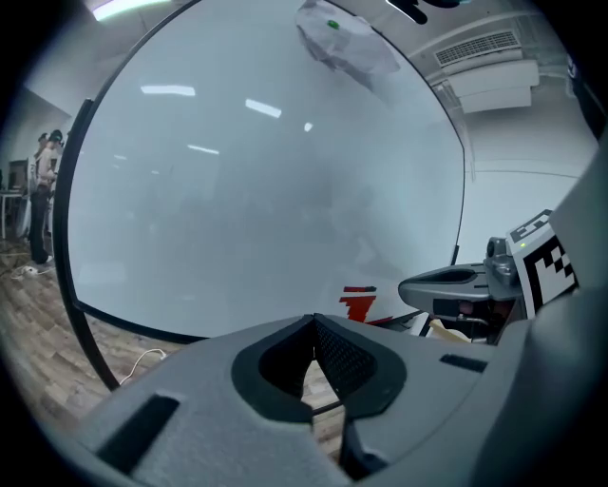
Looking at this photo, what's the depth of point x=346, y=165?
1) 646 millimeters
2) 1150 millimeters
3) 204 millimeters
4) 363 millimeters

3) 204 millimeters

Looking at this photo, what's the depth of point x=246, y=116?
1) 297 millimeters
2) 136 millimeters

2) 136 millimeters

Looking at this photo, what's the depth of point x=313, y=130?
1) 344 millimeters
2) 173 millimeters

2) 173 millimeters

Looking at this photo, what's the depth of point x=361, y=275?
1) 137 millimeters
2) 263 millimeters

2) 263 millimeters

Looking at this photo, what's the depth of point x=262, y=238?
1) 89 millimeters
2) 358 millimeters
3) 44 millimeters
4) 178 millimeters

4) 178 millimeters

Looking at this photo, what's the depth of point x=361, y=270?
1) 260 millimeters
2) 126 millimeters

1) 260 millimeters

